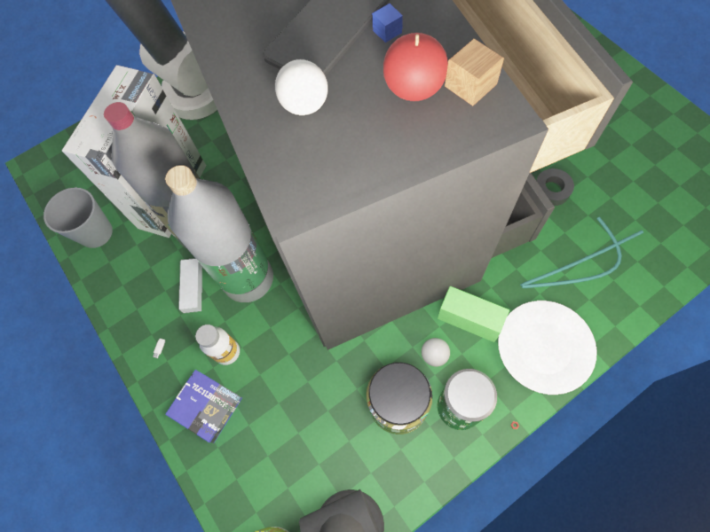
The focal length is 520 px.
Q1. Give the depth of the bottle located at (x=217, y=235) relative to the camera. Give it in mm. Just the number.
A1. 648

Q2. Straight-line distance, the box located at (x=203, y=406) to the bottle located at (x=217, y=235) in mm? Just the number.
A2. 280

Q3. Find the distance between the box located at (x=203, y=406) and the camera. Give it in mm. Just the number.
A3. 772

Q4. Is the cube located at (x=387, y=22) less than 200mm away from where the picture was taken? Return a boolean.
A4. false

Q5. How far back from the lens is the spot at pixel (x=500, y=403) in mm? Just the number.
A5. 775

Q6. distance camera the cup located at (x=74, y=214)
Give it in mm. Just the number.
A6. 906

